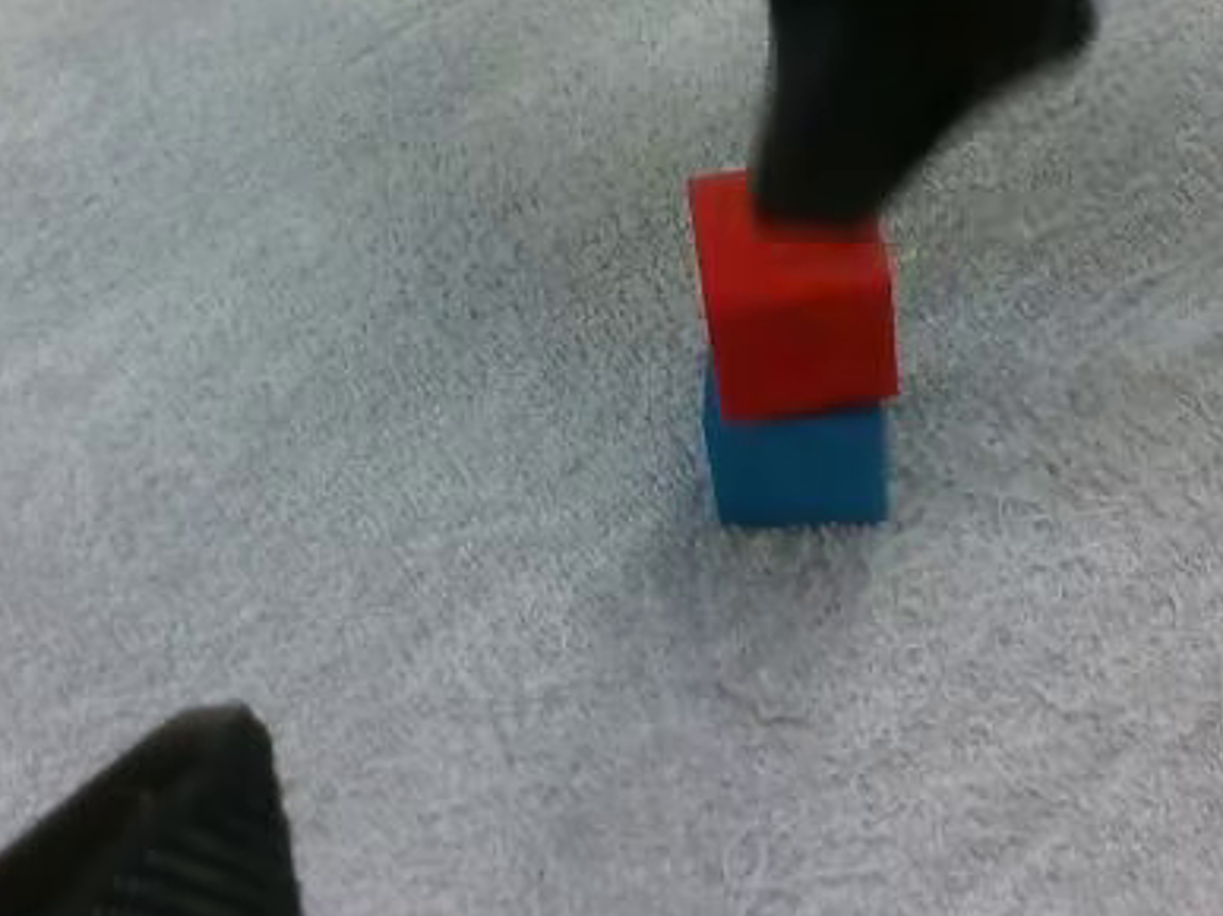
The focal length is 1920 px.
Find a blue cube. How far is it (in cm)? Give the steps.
Pixel: (801, 462)
Edge pixels: (703, 446), (886, 446)
Apparent size = 886 - 703 = 183 px
True size ≈ 4.0 cm
Distance = focal length * true size / apparent size = 1920 * 4.0 / 183 = 42.0 cm
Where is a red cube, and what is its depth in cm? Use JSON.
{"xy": [794, 298], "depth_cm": 38.3}
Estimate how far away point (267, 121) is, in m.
0.54
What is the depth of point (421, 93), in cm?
54.2
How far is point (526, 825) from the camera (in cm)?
39.1
